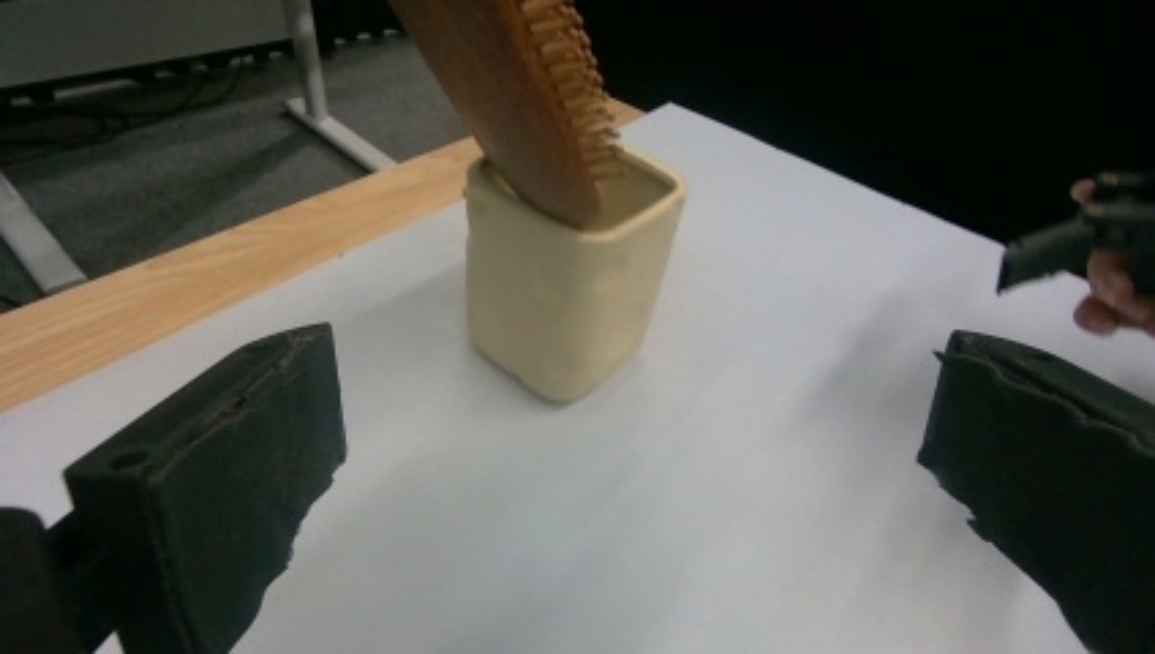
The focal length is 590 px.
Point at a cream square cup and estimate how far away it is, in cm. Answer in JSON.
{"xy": [570, 279], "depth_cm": 24.9}
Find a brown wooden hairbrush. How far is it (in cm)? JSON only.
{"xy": [518, 94], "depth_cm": 18.7}
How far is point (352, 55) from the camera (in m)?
2.096
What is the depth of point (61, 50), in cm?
125.3
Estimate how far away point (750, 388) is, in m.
0.341
